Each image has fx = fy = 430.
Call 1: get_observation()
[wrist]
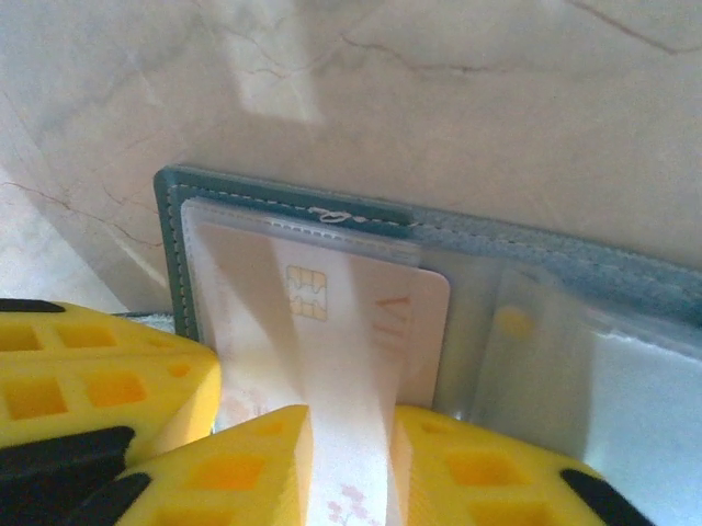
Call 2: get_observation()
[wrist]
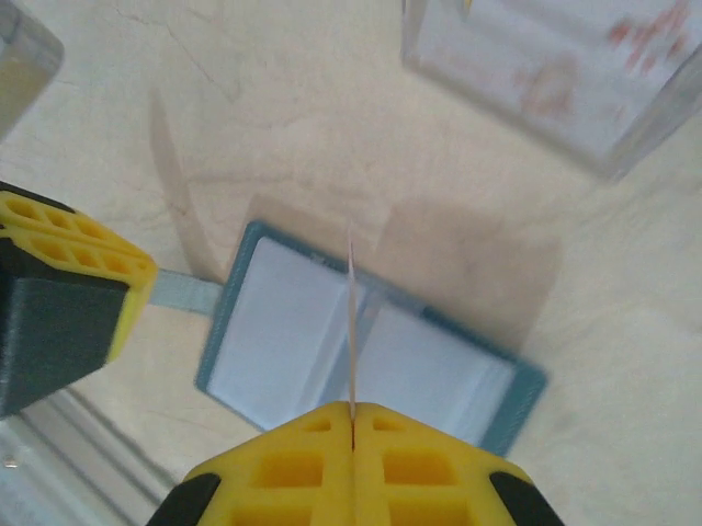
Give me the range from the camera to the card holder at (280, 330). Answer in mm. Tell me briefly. Around 217 mm.
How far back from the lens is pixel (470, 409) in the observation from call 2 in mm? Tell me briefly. Roughly 182 mm.
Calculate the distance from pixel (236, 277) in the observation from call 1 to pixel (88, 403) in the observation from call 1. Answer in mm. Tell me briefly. 35 mm or so.
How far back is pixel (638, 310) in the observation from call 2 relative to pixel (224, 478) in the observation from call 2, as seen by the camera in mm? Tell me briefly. Around 108 mm deeper.
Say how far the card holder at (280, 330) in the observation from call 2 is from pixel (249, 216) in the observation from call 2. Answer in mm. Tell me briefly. Roughly 62 mm in a straight line.
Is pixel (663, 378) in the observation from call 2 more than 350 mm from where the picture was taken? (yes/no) no
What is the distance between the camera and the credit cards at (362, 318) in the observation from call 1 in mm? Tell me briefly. It's about 81 mm away.
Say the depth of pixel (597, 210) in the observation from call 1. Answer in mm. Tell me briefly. It's roughly 63 mm from the lens.
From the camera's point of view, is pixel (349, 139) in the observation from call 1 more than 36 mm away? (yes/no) yes
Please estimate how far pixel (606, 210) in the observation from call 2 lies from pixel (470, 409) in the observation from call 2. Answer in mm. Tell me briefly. Just about 98 mm.
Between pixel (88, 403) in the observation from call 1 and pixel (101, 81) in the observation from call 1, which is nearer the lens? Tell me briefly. Pixel (88, 403) in the observation from call 1.
